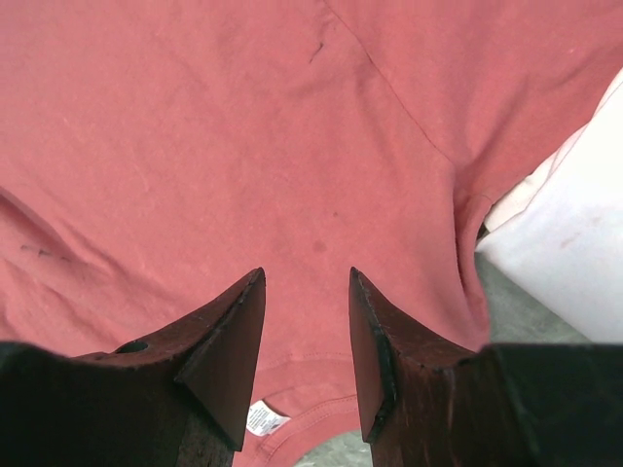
required lateral move for the label at pixel (265,419):
left
the label at pixel (265,419) depth value (centimetres):
28.6
